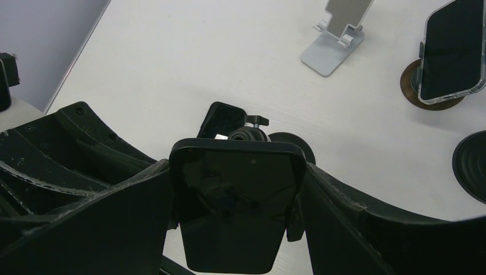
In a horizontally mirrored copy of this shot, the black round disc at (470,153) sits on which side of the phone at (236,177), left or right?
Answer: left
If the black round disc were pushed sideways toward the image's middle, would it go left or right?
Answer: left
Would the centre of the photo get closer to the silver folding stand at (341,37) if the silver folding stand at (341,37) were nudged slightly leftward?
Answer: yes
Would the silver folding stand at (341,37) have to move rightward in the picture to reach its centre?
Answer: no
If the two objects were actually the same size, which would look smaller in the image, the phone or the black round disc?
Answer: the black round disc
